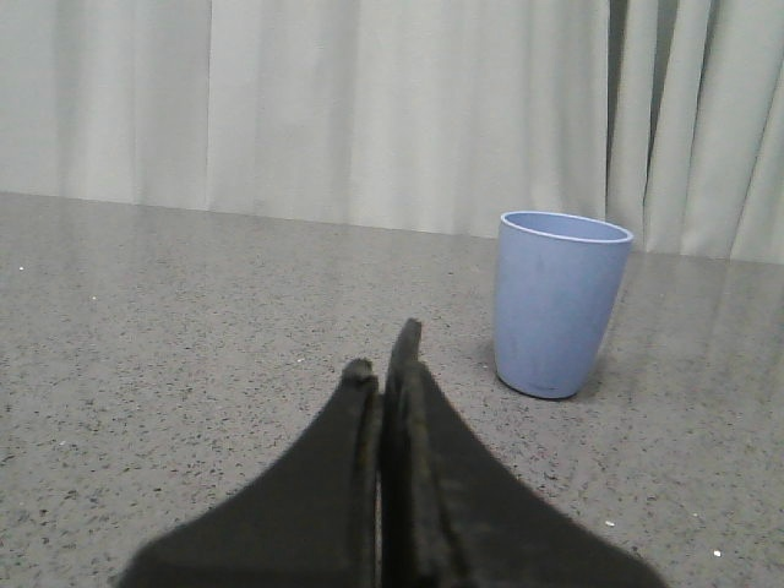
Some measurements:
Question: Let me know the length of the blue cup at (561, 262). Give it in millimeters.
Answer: Estimated 121 millimeters.

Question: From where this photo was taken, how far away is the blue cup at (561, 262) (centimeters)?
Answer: Its depth is about 33.5 centimeters.

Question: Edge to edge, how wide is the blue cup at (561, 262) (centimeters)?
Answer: Close to 6.7 centimeters.

